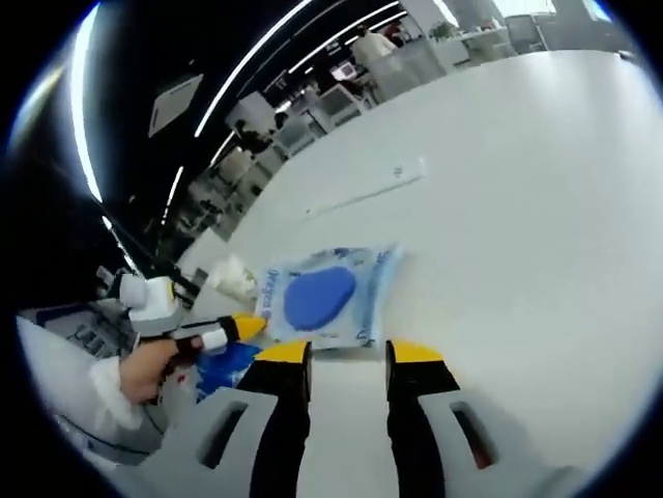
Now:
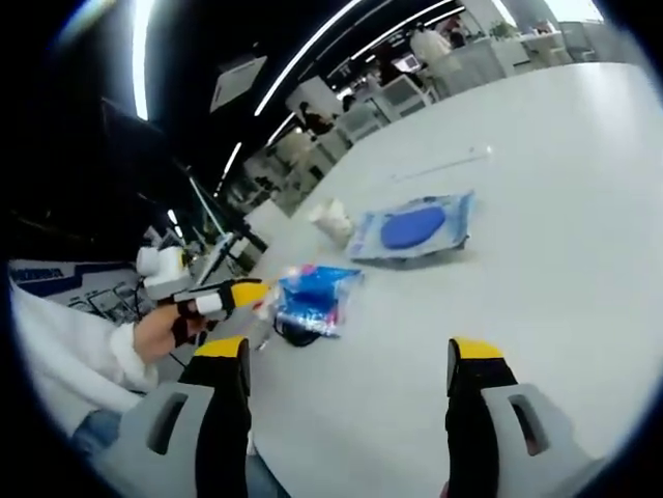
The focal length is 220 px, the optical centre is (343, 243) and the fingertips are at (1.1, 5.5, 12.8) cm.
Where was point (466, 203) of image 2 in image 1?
[383, 265]
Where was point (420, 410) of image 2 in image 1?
out of view
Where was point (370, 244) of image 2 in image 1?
[275, 313]
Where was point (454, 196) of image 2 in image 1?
[370, 251]
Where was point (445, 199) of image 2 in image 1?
[359, 255]
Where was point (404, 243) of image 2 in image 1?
[307, 323]
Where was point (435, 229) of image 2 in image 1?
[343, 304]
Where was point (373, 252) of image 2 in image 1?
[276, 327]
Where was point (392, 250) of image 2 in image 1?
[295, 330]
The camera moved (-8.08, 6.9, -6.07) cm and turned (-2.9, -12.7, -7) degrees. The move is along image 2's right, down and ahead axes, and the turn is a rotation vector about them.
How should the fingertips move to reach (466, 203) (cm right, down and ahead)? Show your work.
Match in image 1: (383, 265)
Lens distortion: too large to triangulate
Estimated depth ≈ 23.2 cm
Right of the camera ≈ 14.8 cm
Down from the camera ≈ -4.7 cm
Offset = (right, down, depth) - fingertips = (14.8, -4.7, 23.2) - (1.1, 5.5, 12.8) = (13.7, -10.2, 10.4) cm
Would the fingertips close on that exact spot? no
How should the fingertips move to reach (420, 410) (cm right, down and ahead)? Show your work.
Match in image 1: out of view, so can't triangulate
Estimated depth ≈ 13.7 cm
Right of the camera ≈ 6.5 cm
Down from the camera ≈ 14.1 cm
Offset = (right, down, depth) - fingertips = (6.5, 14.1, 13.7) - (1.1, 5.5, 12.8) = (5.4, 8.6, 0.9) cm
Would the fingertips close on that exact spot? no
